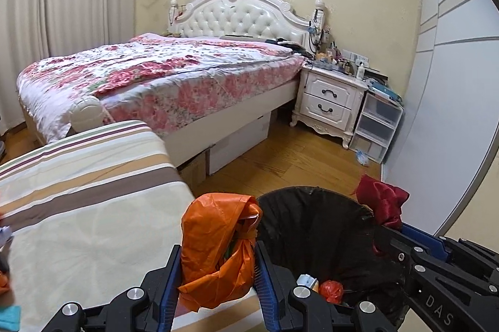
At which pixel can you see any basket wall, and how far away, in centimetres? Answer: No basket wall in view.
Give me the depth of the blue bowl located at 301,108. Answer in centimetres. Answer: Can't see any blue bowl.
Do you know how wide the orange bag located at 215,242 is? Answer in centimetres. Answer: 3.4 centimetres.
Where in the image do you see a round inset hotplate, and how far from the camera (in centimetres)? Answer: Not in view.
